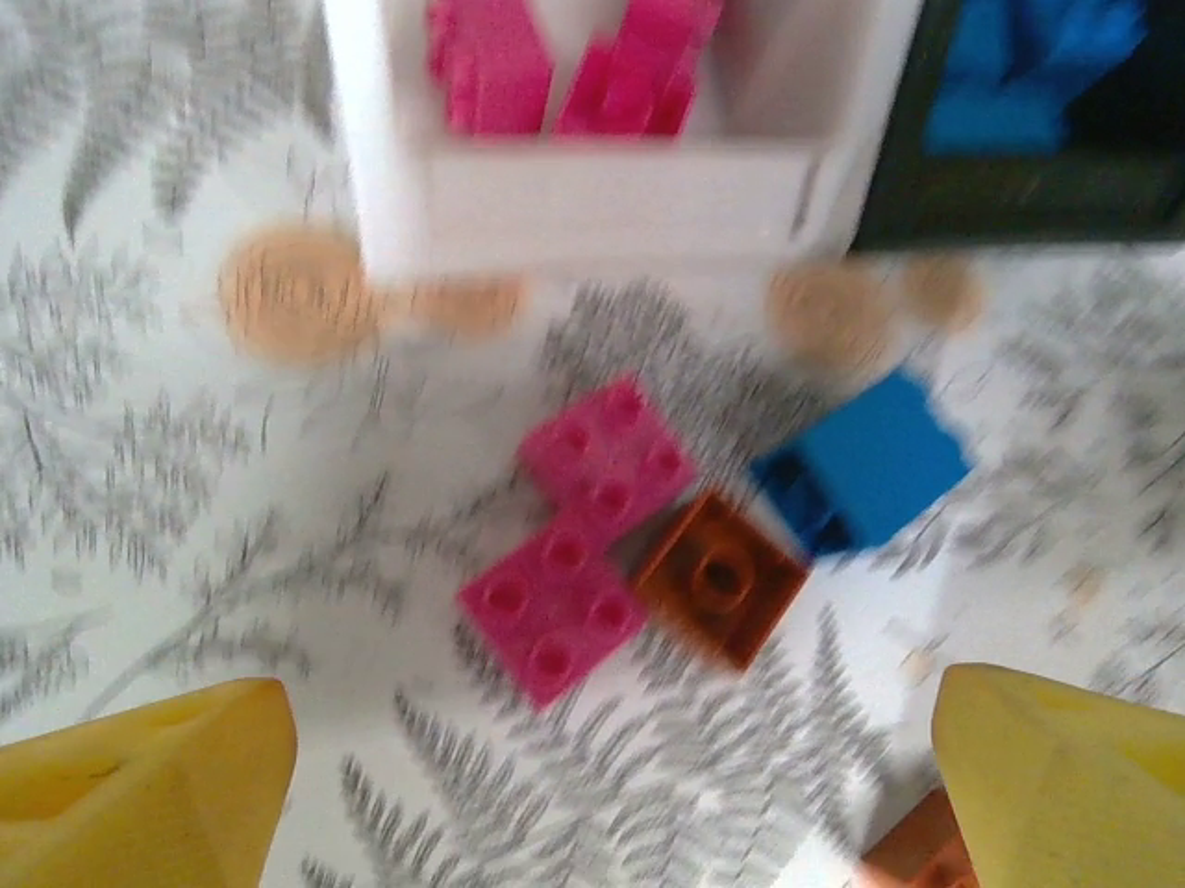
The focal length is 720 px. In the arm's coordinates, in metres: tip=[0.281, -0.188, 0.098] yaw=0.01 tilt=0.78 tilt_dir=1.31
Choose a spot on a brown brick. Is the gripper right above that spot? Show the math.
Brown brick: at (723, 578)
Spot straight below the gripper: (539, 692)
Offset right in the image ≈ 0.043 m
Offset up in the image ≈ 0.025 m
Image right, in the arm's axes = (cos(yaw), sin(yaw)) = (cos(0.01), sin(0.01)) = (1.000, 0.010)
Image up, in the arm's axes = (-sin(yaw), cos(yaw)) = (-0.010, 1.000)
Move = offset right × image right + offset up × image up = 0.043 × (1.000, 0.010) + 0.025 × (-0.010, 1.000) = (0.043, 0.025) m
New position = tip + move = (0.281, -0.188) + (0.043, 0.025) = (0.324, -0.163) m
Distance to move = √(0.043² + 0.025²) = 0.050 m
Lined up (within 0.02 m)? 0.050 ≥ 0.02, so no
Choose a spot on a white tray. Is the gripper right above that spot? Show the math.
White tray: at (593, 195)
Spot straight below the gripper: (539, 692)
Offset right in the image ≈ 0.008 m
Offset up in the image ≈ 0.107 m
Image right, in the arm's axes = (cos(yaw), sin(yaw)) = (cos(0.01), sin(0.01)) = (1.000, 0.010)
Image up, in the arm's axes = (-sin(yaw), cos(yaw)) = (-0.010, 1.000)
Move = offset right × image right + offset up × image up = 0.008 × (1.000, 0.010) + 0.107 × (-0.010, 1.000) = (0.007, 0.107) m
New position = tip + move = (0.281, -0.188) + (0.007, 0.107) = (0.288, -0.081) m
Distance to move = √(0.007² + 0.107²) = 0.107 m
Lined up (within 0.02 m)? 0.107 ≥ 0.02, so no
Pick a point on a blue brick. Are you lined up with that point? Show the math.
Blue brick: at (871, 463)
Spot straight below the gripper: (539, 692)
Offset right in the image ≈ 0.078 m
Offset up in the image ≈ 0.050 m
Image right, in the arm's axes = (cos(yaw), sin(yaw)) = (cos(0.01), sin(0.01)) = (1.000, 0.010)
Image up, in the arm's axes = (-sin(yaw), cos(yaw)) = (-0.010, 1.000)
Move = offset right × image right + offset up × image up = 0.078 × (1.000, 0.010) + 0.050 × (-0.010, 1.000) = (0.077, 0.051) m
New position = tip + move = (0.281, -0.188) + (0.077, 0.051) = (0.358, -0.137) m
Distance to move = √(0.077² + 0.051²) = 0.092 m
Lined up (within 0.02 m)? 0.092 ≥ 0.02, so no
